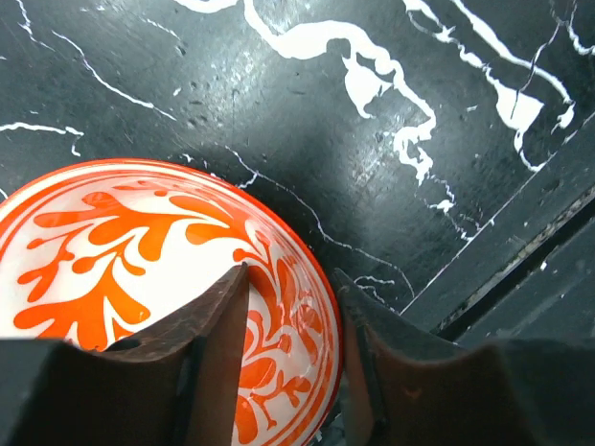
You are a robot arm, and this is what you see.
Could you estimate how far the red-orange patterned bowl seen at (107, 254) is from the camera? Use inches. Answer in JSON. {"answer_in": 5.7}
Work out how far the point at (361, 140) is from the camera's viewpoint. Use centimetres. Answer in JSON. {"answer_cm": 15.1}
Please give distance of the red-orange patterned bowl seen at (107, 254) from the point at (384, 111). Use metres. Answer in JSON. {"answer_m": 0.122}
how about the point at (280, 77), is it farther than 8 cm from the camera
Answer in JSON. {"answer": true}
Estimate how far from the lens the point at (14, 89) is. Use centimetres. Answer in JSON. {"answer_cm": 14.4}
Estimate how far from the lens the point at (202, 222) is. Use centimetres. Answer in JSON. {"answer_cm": 14.4}
